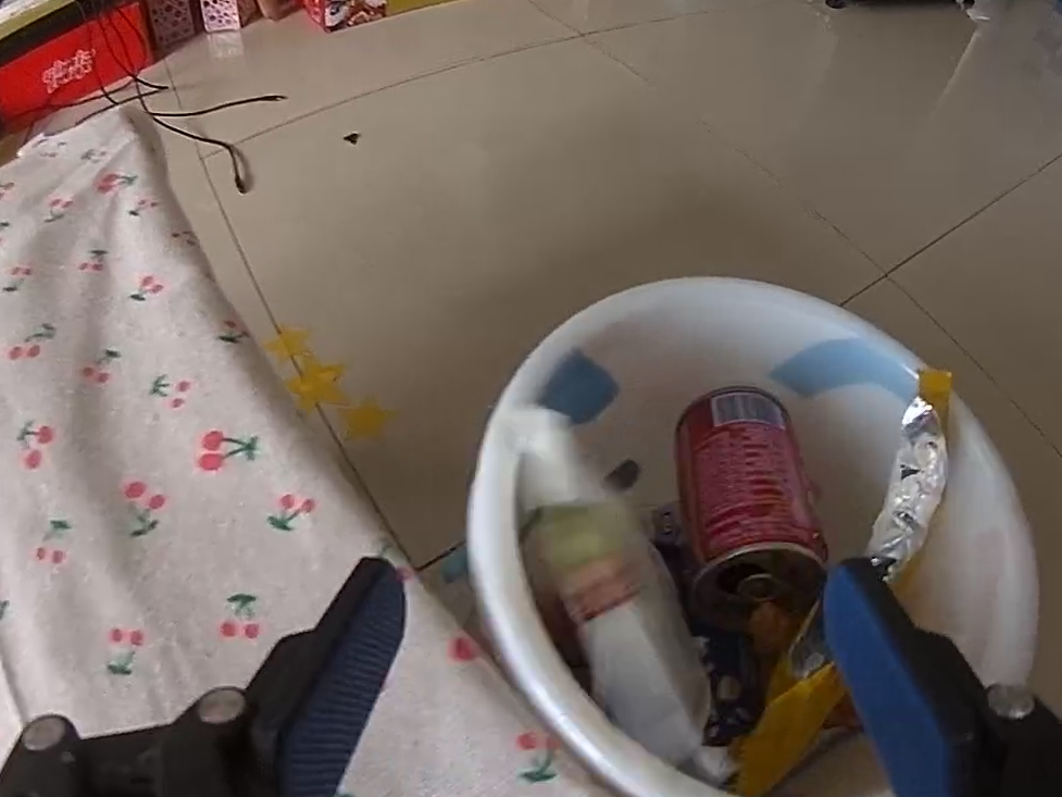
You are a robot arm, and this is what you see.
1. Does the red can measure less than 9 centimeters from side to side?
Yes
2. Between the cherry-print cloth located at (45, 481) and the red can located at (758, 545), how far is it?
22.0 centimeters
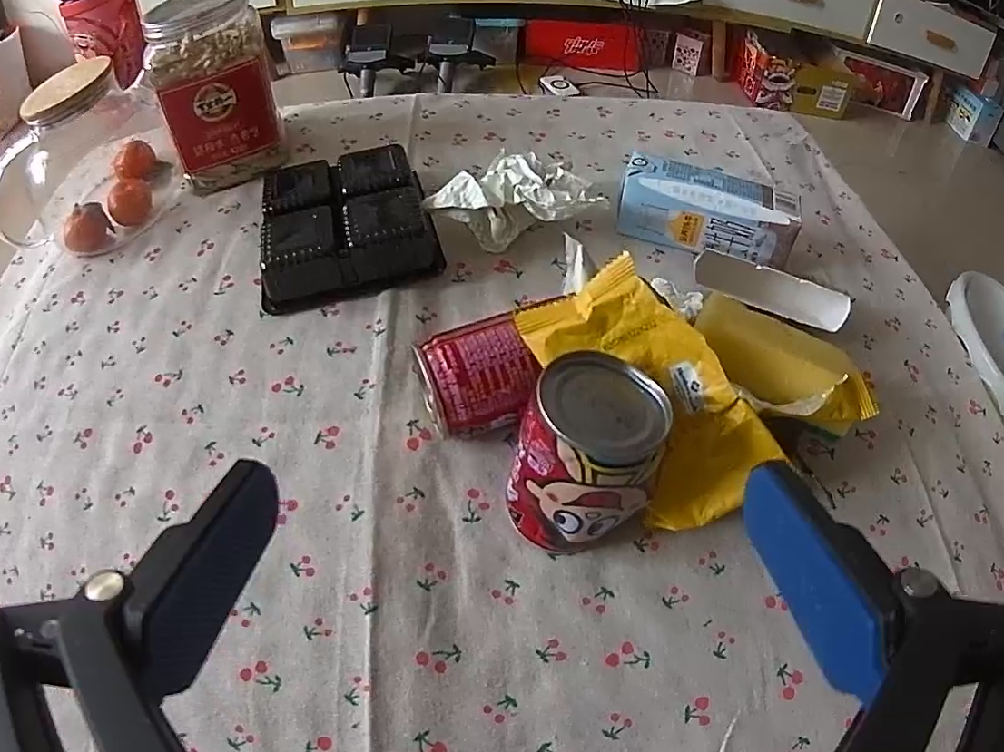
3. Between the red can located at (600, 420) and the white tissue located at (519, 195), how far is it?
17.3 centimeters
